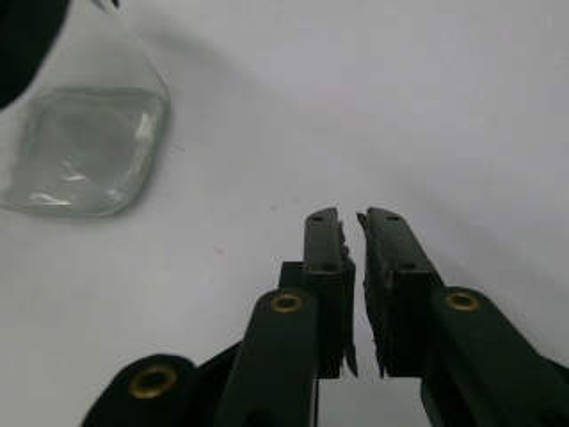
Is the surface at (502,328) located more distant from the camera compared to the surface at (564,24)? (Y/N)
Answer: N
Which would the camera see as farther away: the surface at (424,328) or the surface at (536,225)?
Answer: the surface at (536,225)
Camera distance of the surface at (47,280) in centimeters?
Answer: 16.3 centimetres
Give me the depth of the surface at (482,212). (in centimeters)
Answer: 14.6 centimetres
How much is the distance from the surface at (424,328) to the surface at (251,280) in centimeters?
Answer: 8.7 centimetres
Depth of the surface at (251,280) from the viewer in centimeters?
Answer: 15.0 centimetres
The surface at (482,212) is how far from the surface at (536,225) in centimeters?
Answer: 2.0 centimetres
